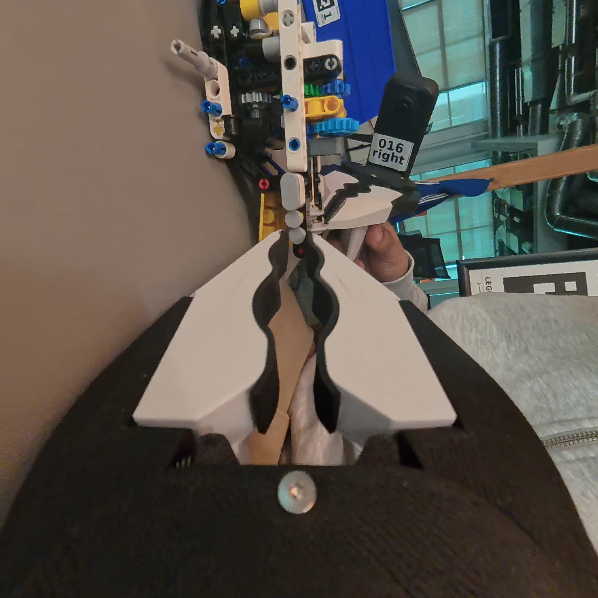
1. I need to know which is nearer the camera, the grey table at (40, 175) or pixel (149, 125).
The grey table at (40, 175) is nearer.
